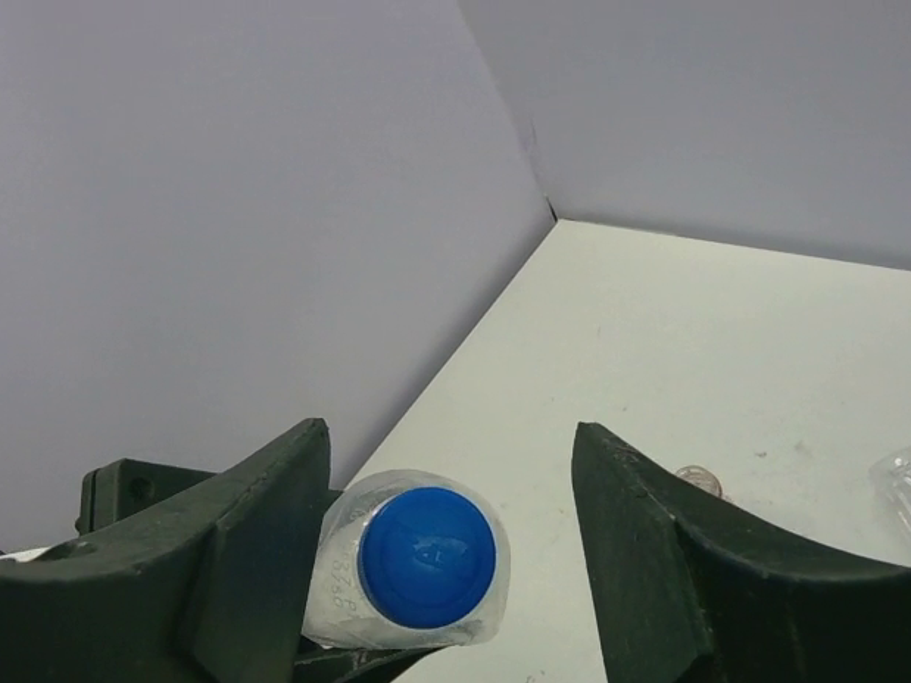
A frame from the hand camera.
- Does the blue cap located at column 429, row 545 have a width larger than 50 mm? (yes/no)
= no
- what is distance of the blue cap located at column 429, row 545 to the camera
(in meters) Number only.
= 0.14
